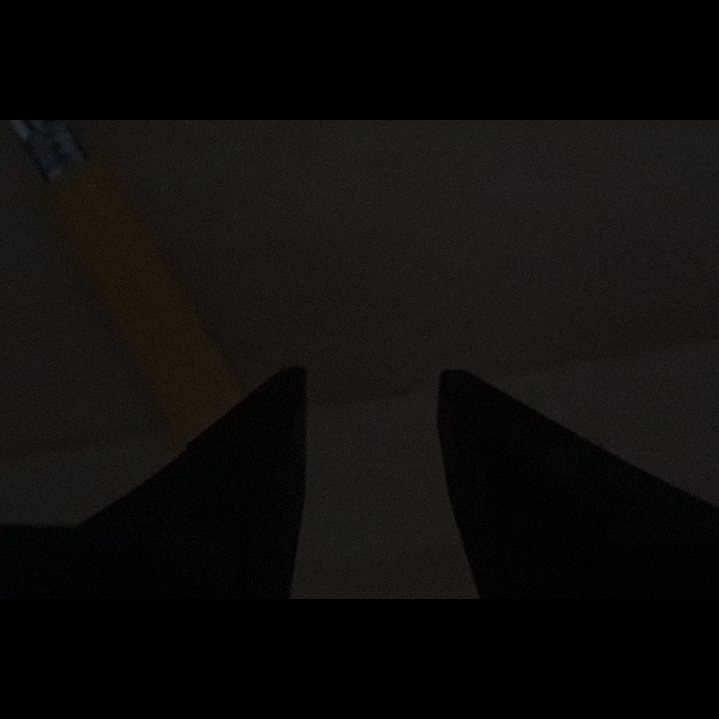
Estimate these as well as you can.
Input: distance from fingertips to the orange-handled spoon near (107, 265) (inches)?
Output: around 2.8 inches
